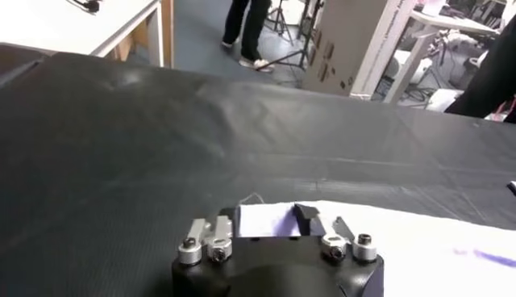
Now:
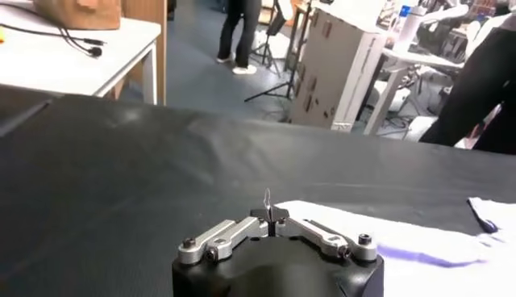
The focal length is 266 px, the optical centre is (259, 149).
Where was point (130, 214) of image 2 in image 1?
[128, 191]
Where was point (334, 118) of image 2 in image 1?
[351, 88]
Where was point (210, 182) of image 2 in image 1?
[221, 156]
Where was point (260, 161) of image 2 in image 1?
[279, 133]
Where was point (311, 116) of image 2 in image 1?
[327, 86]
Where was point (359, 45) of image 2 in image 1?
[387, 5]
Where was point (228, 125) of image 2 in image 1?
[241, 91]
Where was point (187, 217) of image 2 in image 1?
[195, 196]
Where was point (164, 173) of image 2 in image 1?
[169, 144]
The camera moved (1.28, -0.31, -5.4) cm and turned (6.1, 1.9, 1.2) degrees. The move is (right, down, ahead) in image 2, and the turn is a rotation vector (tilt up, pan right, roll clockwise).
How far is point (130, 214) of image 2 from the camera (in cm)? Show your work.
Same point in image 1: (128, 191)
Lens distortion: small
Without the rotation = (128, 191) rotated by (-6.1, -1.9, -1.2) degrees = (115, 225)
Disparity in x = 115 − 130 = -15 px
Pixels from centre = 115 − 259 = -144 px
Depth = (focal length × move right − pixels from centre × move ahead) / disparity = (266 × 1.28 − (-144) × (-5.4)) / (-15) = (340.48 − 777.6) / (-15) = -437.12 / (-15) = 29.1 cm
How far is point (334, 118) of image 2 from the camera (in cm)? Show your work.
Same point in image 1: (351, 88)
Lens distortion: small
Without the rotation = (351, 88) rotated by (-6.1, -1.9, -1.2) degrees = (339, 116)
Disparity in x = 339 − 334 = 5 px, too small to triangulate
Estimated depth ≈ 132.0 cm
